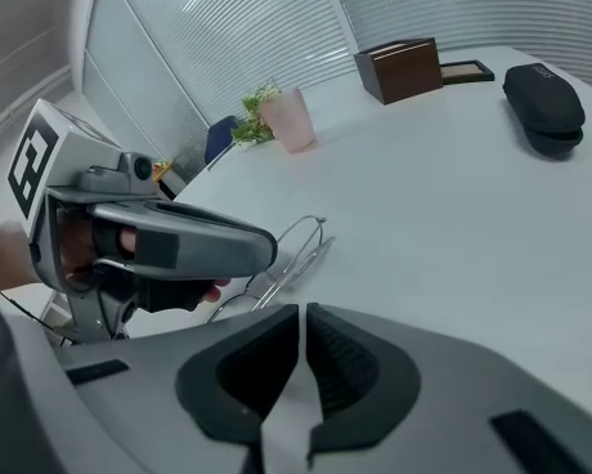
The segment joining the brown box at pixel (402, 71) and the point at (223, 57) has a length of 0.98 m.
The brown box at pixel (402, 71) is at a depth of 0.24 m.
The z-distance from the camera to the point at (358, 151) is 0.24 m.
